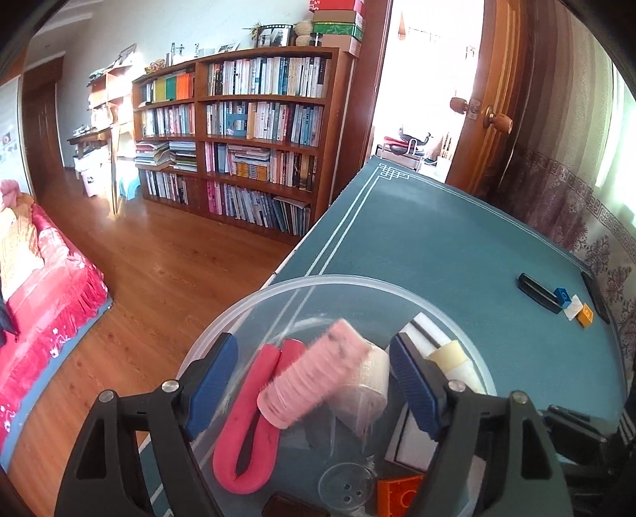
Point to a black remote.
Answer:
[596,290]

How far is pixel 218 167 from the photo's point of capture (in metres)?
1.342

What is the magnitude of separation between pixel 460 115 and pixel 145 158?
1.953 metres

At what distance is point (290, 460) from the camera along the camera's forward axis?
12.3 cm

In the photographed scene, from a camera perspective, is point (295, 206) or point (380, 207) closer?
point (380, 207)

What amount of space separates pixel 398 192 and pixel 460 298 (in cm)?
24.5

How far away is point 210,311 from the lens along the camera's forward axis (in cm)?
100.8

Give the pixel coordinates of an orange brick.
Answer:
(398, 493)

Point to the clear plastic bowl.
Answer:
[358,280]

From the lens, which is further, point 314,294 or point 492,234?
point 492,234

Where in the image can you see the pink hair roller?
[314, 378]

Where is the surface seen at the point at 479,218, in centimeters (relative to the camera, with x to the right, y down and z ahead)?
(33.4, -10.7, 40.2)

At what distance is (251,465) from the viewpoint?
10.8 centimetres

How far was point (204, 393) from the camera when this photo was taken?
7.5 cm

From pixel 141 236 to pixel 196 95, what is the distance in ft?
3.195

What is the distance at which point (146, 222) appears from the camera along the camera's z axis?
4.772 feet

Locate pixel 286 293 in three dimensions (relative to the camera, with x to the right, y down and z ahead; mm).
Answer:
(-21, 16, 186)

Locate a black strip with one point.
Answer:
(539, 292)

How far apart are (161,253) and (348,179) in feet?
3.806

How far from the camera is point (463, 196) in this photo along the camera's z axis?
0.469m

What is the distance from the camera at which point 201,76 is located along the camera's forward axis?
0.942 m

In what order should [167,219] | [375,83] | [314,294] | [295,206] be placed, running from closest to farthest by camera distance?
[314,294] < [375,83] < [295,206] < [167,219]

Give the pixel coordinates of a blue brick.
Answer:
[563, 295]
